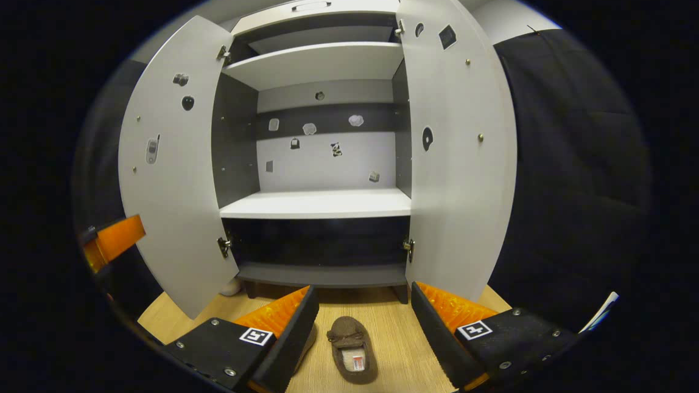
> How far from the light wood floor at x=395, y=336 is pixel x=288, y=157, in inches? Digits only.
30
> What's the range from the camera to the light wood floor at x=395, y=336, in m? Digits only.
0.40
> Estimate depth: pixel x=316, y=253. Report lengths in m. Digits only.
0.62
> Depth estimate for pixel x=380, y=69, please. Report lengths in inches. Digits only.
20
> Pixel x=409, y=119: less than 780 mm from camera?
yes
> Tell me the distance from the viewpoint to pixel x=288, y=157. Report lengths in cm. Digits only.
68
